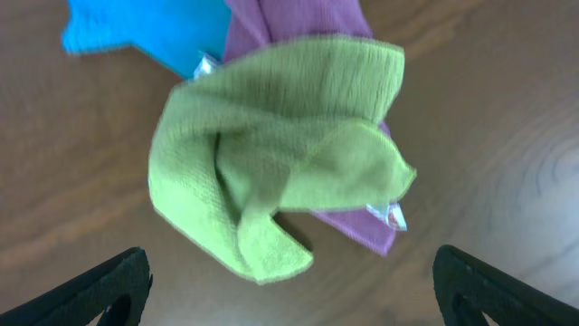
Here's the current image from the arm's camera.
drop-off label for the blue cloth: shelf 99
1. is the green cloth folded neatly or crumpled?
crumpled
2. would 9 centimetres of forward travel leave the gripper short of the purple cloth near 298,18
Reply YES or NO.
YES
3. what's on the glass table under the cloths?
the surface looks like wood, not glass
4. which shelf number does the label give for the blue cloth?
the label says shelf 99.
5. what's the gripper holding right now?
nothing
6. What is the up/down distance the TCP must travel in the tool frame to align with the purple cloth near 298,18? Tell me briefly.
Moving 7.7 centimetres up aligns it.
